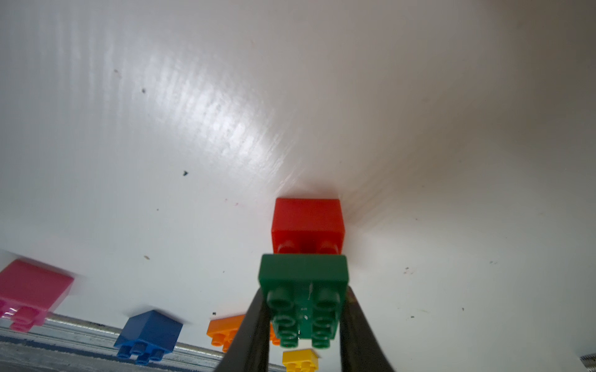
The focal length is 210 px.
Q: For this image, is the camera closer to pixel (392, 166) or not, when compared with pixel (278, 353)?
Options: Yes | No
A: Yes
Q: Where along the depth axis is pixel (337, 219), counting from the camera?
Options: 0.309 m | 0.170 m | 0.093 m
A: 0.093 m
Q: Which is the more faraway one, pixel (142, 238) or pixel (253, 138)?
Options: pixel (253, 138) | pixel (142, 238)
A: pixel (142, 238)
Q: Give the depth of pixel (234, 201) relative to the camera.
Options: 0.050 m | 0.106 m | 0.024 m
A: 0.106 m
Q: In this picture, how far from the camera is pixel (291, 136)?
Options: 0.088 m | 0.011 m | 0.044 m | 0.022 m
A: 0.088 m
